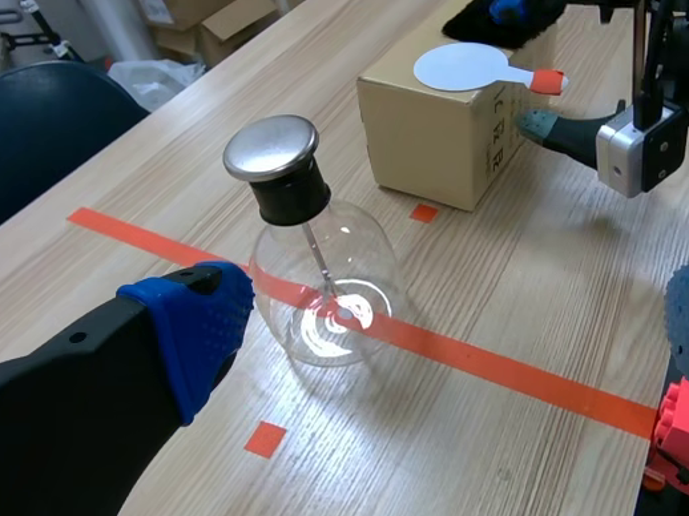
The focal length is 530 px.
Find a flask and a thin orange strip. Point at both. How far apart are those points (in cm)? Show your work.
Flask: pixel (323, 269), depth ≈ 30.0 cm
Thin orange strip: pixel (633, 418), depth ≈ 29.9 cm
Gap across the image ≈ 19.8 cm
Depth gap = 30.0 - 29.9 = 0.1 cm
Distance = √(gap across the image² + depth gap²) = √(19.8² + 0.1²) = 19.8 cm
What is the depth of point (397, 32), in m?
0.66
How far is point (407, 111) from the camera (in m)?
0.39
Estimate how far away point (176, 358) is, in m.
0.09
